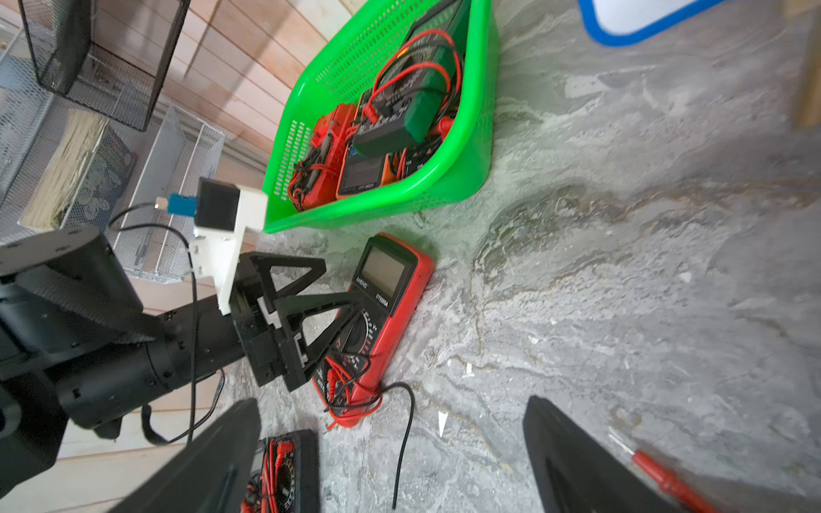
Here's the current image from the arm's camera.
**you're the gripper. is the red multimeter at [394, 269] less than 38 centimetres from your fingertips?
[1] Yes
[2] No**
[1] Yes

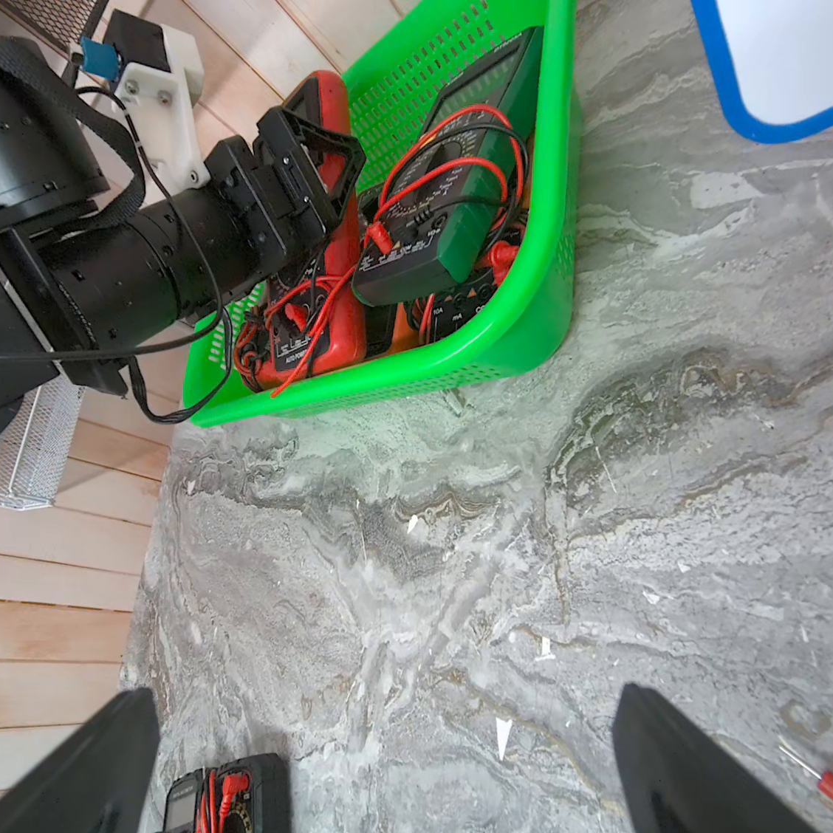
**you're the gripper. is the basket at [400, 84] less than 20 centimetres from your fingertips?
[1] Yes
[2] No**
[2] No

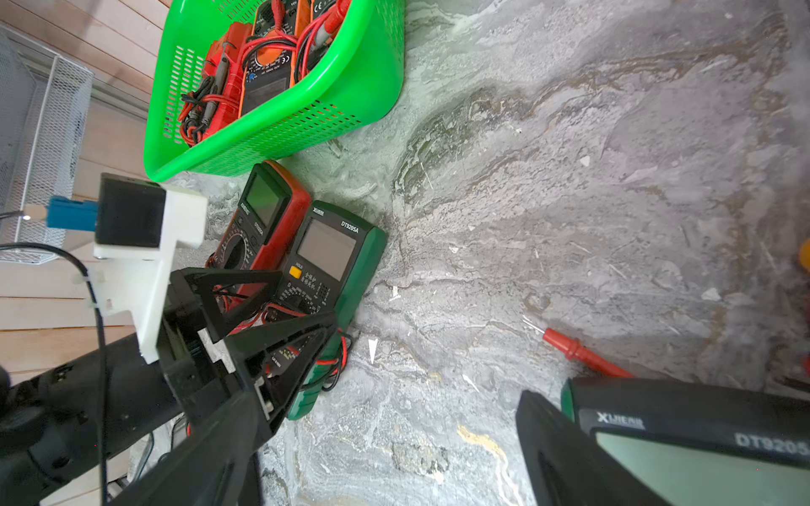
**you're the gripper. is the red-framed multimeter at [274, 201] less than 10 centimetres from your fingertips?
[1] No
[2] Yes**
[1] No

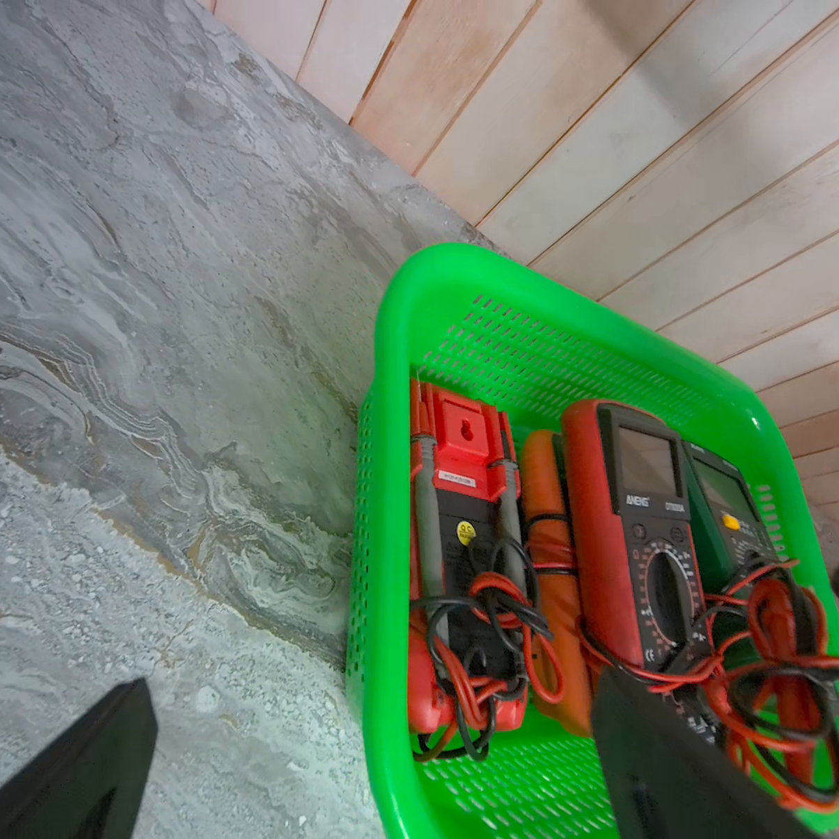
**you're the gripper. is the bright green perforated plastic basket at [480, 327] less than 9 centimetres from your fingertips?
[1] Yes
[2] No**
[2] No

